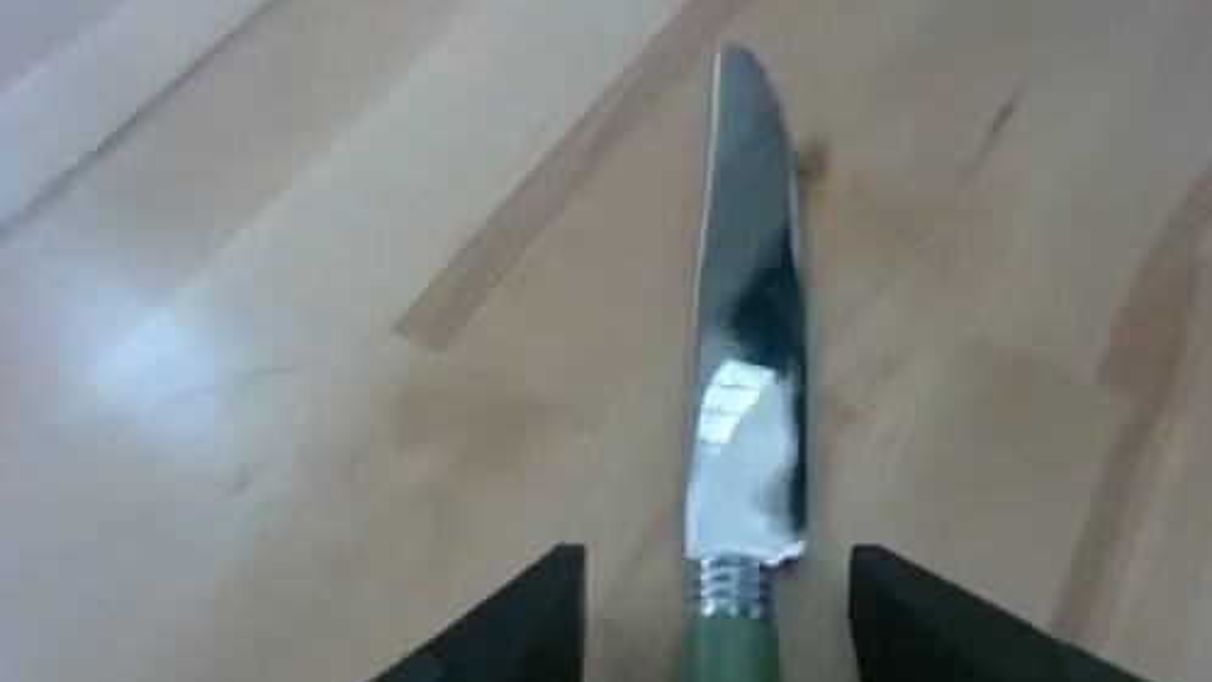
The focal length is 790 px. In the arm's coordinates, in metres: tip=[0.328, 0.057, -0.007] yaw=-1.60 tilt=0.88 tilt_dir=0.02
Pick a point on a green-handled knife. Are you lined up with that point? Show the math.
Green-handled knife: at (733, 483)
Spot straight below the gripper: (722, 578)
Gap right in the picture ≈ 0.003 m
Gap up in the picture ≈ 0.012 m
Picture right, in the arm's axes = (cos(yaw), sin(yaw)) = (cos(-1.60), sin(-1.60)) = (-0.029, -1.000)
Picture up, in the arm's axes = (-sin(yaw), cos(yaw)) = (1.000, -0.029)
Move = gap right × picture right + gap up × picture up = 0.003 × (-0.029, -1.000) + 0.012 × (1.000, -0.029) = (0.012, -0.003) m
New position = tip + move = (0.328, 0.057) + (0.012, -0.003) = (0.340, 0.054) m
Distance to move = √(0.012² + (-0.003)²) = 0.012 m
Lined up (within 0.02 m)? 0.012 < 0.02, so yes
